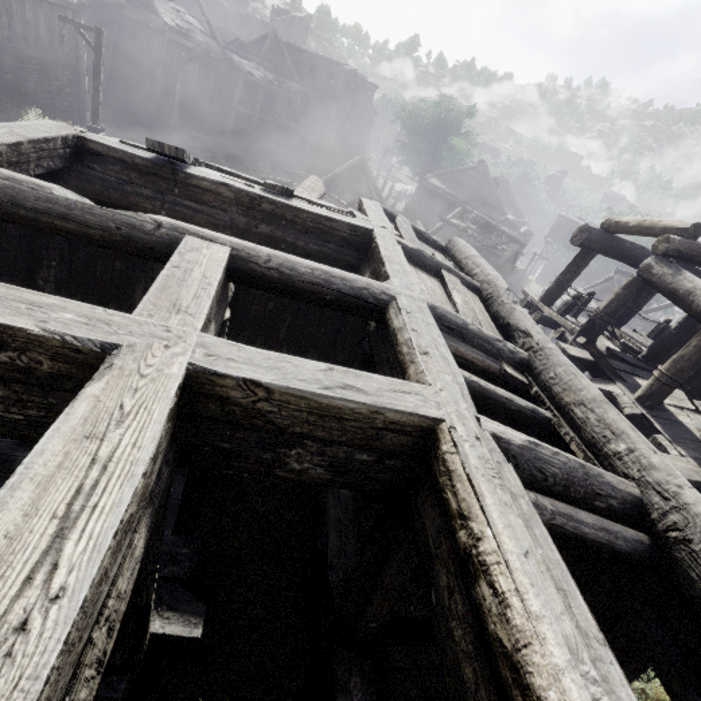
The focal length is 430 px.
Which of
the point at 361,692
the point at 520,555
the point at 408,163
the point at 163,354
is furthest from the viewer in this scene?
the point at 408,163

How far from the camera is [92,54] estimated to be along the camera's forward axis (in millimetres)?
33276

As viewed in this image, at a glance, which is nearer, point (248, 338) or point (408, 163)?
point (248, 338)

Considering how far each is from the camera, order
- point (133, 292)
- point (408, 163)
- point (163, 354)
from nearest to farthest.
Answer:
point (163, 354), point (133, 292), point (408, 163)

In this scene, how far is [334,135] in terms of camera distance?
1989 inches

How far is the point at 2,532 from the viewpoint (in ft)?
4.84

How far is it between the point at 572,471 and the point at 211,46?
39557 millimetres

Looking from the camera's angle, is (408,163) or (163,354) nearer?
(163,354)

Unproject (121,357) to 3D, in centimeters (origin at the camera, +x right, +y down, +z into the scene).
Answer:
(-126, 4, 244)

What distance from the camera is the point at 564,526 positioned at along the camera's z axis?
3080 millimetres

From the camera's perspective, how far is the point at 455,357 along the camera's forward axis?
16.7ft

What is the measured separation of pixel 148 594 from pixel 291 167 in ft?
139

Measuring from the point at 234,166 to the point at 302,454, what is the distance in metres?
37.3

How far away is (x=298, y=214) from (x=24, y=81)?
23.7 metres

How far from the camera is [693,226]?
814 cm

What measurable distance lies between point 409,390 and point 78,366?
82.4 inches

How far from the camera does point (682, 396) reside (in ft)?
29.2

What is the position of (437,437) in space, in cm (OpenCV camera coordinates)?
(61, 61, 295)

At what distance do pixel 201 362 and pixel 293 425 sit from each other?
0.72 meters

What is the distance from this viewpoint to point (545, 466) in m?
3.22

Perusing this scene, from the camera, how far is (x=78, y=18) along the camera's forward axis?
2171cm

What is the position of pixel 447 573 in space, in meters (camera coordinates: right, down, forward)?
(0.57, 1.32, 2.50)

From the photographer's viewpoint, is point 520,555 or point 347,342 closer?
point 520,555
